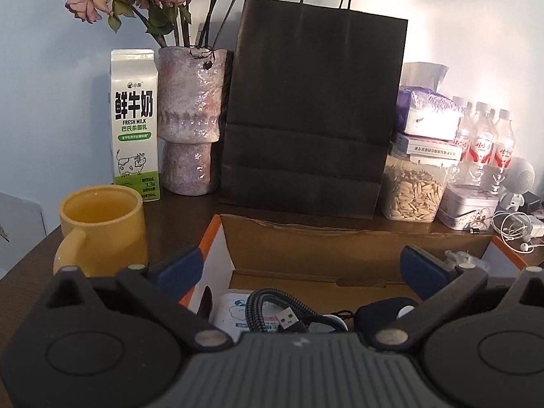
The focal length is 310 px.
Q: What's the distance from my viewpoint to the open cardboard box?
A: 0.319 m
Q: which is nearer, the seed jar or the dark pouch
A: The dark pouch
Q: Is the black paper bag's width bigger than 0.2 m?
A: Yep
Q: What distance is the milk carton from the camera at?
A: 0.399 m
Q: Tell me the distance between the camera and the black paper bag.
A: 0.457 m
